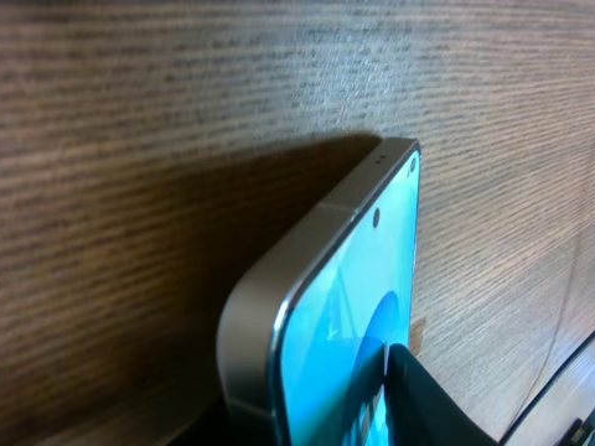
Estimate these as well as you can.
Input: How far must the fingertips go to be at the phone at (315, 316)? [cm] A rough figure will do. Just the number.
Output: 4
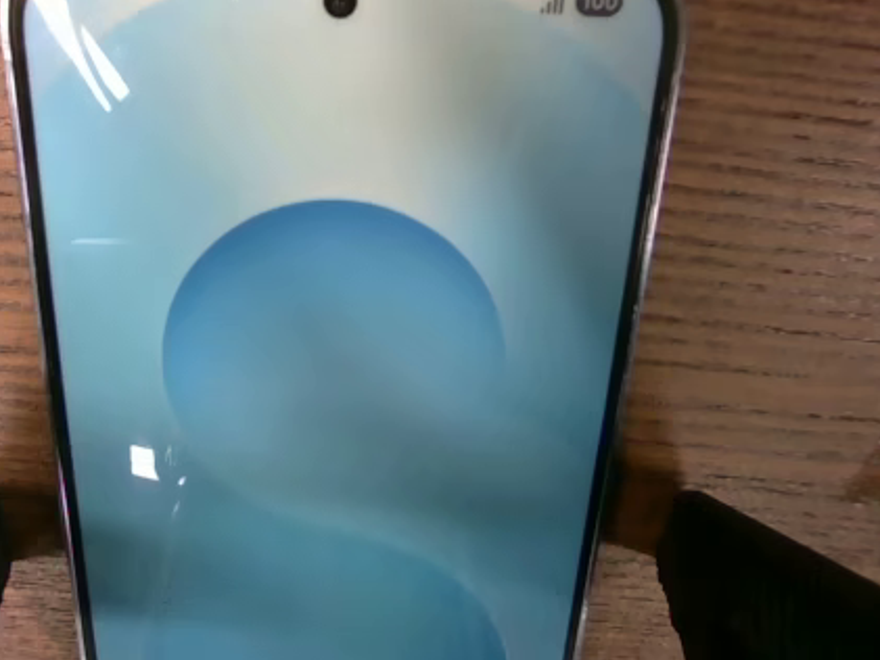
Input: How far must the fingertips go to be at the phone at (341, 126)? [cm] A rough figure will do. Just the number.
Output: 6
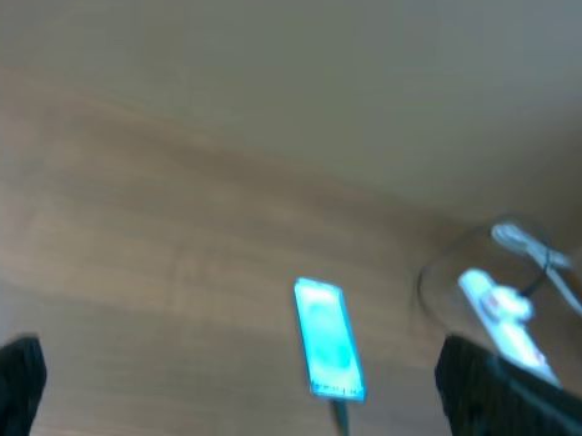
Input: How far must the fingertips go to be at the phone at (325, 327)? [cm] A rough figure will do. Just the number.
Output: 42
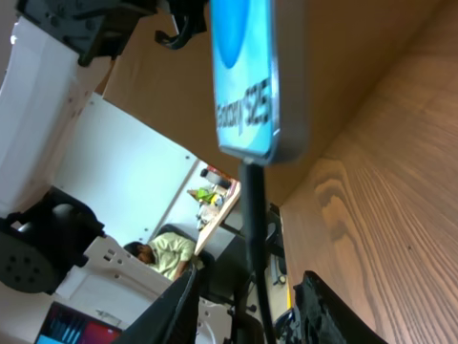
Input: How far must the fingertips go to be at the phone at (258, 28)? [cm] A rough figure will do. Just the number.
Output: 7
